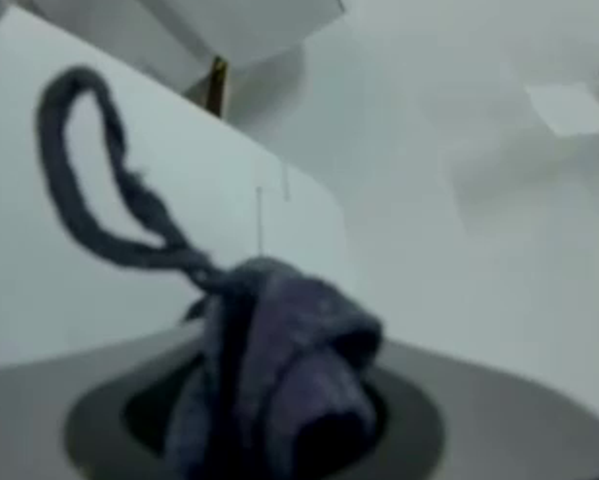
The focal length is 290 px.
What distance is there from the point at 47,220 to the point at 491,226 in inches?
21.63

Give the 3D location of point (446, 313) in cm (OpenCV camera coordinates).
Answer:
(23.3, 12.1, 46.0)

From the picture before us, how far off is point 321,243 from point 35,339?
28.6 centimetres

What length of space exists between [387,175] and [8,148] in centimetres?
57.6

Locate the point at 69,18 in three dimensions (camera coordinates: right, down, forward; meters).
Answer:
(-0.569, -0.536, 0.462)

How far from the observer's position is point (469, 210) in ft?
1.560

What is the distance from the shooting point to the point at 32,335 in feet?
0.320

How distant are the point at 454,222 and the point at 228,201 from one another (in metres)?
0.412

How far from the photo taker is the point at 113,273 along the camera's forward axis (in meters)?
0.137

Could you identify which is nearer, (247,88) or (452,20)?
(452,20)

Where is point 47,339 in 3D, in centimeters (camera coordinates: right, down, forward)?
(-10.9, 5.0, 10.3)

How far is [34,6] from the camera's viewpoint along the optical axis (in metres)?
0.414

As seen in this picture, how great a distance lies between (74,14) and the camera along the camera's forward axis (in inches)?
18.01

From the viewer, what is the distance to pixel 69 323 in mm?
113

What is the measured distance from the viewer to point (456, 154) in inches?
19.93

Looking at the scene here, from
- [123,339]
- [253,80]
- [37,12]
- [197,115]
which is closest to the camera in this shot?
[123,339]

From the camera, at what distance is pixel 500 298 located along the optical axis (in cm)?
42.2

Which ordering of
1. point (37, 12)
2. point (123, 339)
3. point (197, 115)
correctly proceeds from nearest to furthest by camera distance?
point (123, 339), point (197, 115), point (37, 12)

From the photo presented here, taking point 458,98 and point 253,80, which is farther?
point 253,80

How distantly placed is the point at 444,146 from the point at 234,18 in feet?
1.638

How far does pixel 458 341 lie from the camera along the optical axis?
44.1 centimetres

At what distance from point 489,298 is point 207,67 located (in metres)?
0.823

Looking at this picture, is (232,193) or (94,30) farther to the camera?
(94,30)
